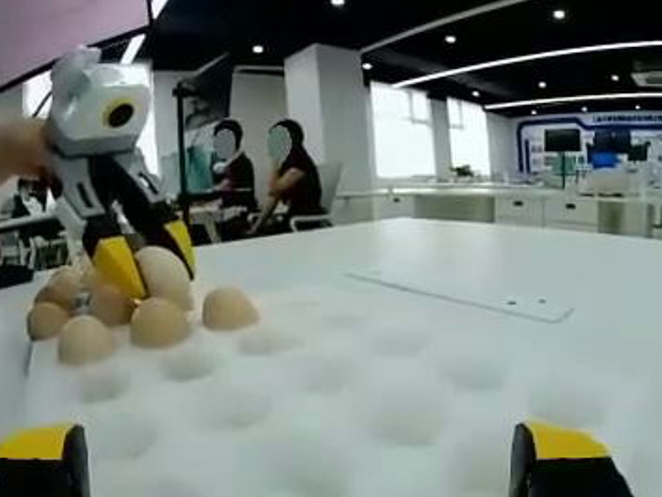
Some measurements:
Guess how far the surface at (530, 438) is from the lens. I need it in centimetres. I'd say 9.0 cm.
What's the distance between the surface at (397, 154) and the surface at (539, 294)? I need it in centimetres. They're about 588.0 cm apart.
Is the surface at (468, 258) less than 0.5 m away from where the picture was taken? no
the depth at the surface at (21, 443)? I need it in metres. Roughly 0.065 m from the viewpoint.
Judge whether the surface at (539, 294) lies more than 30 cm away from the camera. yes
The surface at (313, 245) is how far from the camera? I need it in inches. Maybe 31.5 in.
